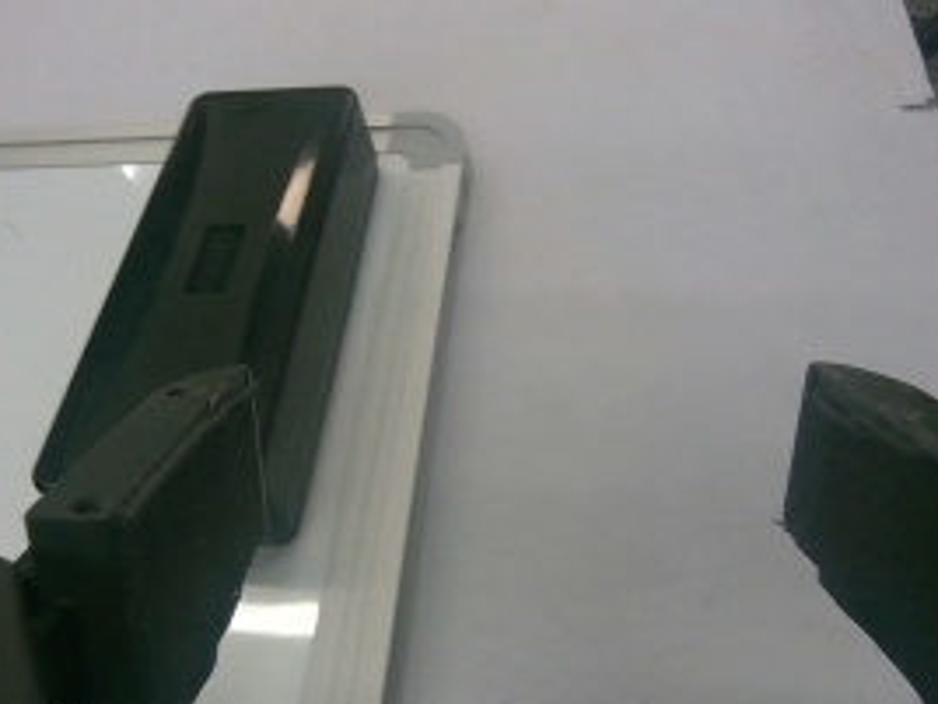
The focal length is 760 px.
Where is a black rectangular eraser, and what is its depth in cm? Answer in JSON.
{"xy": [232, 288], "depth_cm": 17.9}
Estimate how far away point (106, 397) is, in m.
0.166
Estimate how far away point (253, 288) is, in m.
0.178
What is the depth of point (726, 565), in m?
0.169
